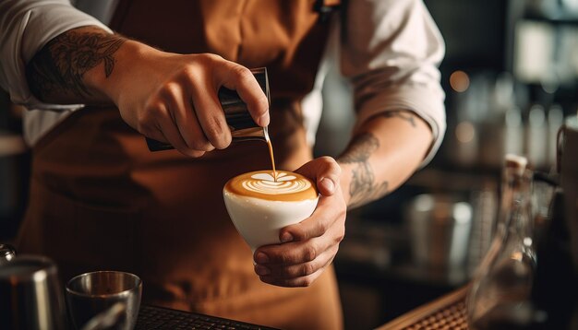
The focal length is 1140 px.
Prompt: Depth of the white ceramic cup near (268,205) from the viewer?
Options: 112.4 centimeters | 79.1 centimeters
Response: 112.4 centimeters

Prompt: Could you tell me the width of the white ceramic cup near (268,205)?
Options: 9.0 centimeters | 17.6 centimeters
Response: 9.0 centimeters

